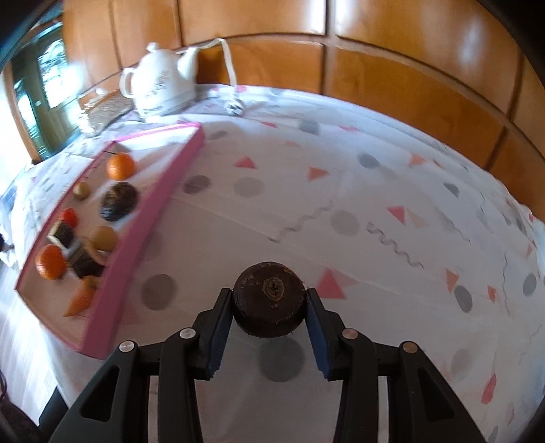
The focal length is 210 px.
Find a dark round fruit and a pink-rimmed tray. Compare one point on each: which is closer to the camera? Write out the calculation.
Dark round fruit: at (269, 297), depth ≈ 10.4 cm
Pink-rimmed tray: at (163, 153), depth ≈ 25.6 cm
Comparison: 10.4 < 25.6
Closer to the camera: dark round fruit
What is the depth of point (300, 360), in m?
0.116
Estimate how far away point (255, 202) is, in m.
0.196
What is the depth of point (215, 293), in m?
0.143
